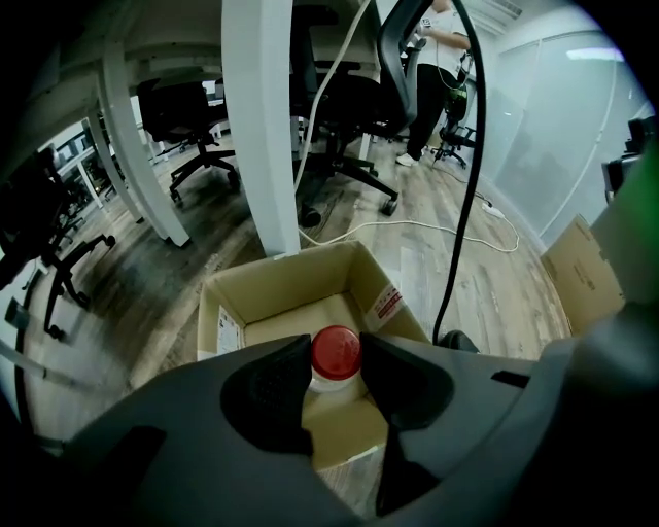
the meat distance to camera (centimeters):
Meat not found.
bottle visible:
Yes.
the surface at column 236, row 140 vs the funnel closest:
Funnel not found.
